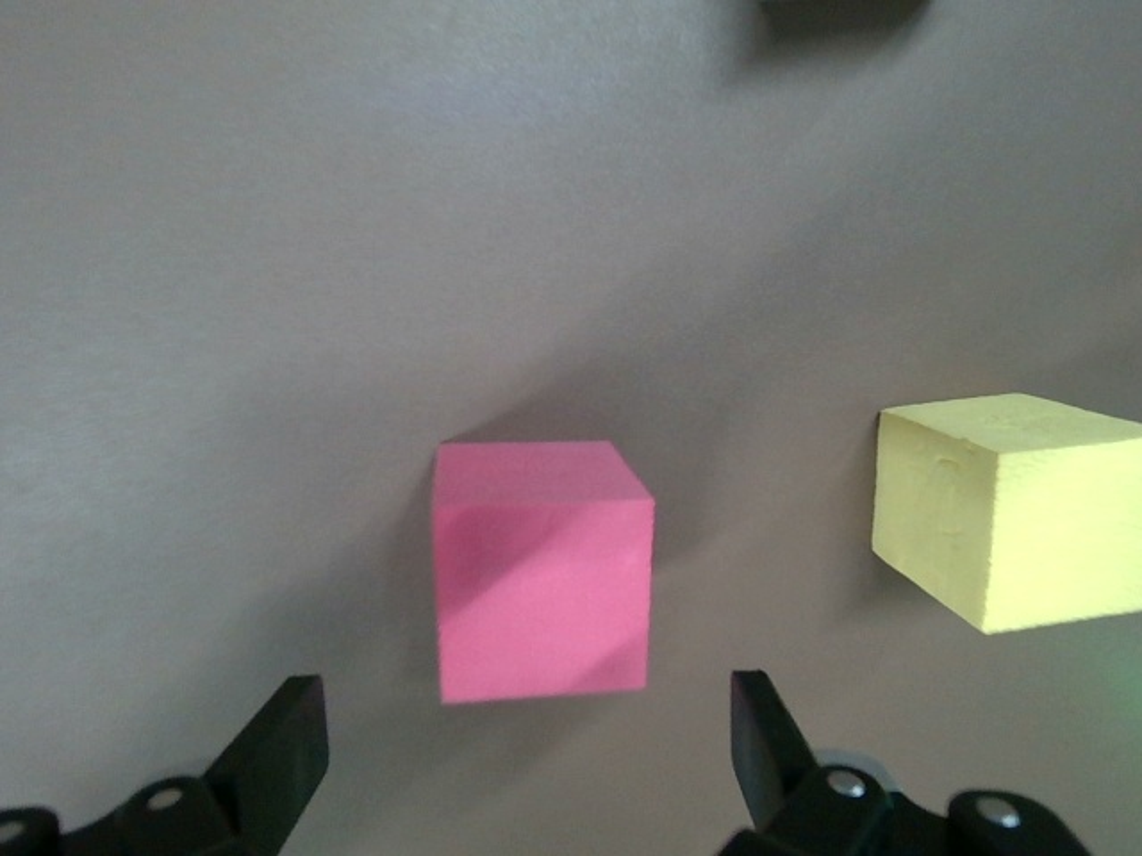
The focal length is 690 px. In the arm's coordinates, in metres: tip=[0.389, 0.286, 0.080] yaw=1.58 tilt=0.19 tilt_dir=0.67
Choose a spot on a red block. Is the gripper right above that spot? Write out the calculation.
Red block: at (545, 567)
Where the gripper would land: (524, 633)
Gap right in the picture ≈ 0.006 m
Gap up in the picture ≈ 0.018 m
Picture right, in the arm's axes = (cos(yaw), sin(yaw)) = (cos(1.58), sin(1.58)) = (-0.009, 1.000)
Picture up, in the arm's axes = (-sin(yaw), cos(yaw)) = (-1.000, -0.009)
Move = gap right * picture right + gap up * picture up = 0.006 * (-0.009, 1.000) + 0.018 * (-1.000, -0.009) = (-0.018, 0.006) m
Target = tip + move = (0.389, 0.286) + (-0.018, 0.006) = (0.371, 0.292) m
Length of the move = sqrt((-0.018)^2 + 0.006^2) = 0.019 m
Lined up (within 0.02 m)? 0.019 < 0.02, so yes
